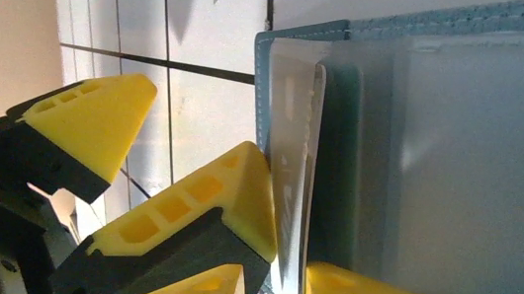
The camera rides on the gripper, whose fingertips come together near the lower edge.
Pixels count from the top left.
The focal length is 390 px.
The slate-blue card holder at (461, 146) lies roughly 5 cm from the fingertips.
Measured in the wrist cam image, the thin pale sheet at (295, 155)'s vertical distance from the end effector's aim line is 2 cm up.
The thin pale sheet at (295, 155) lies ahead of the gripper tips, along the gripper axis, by 3 cm.
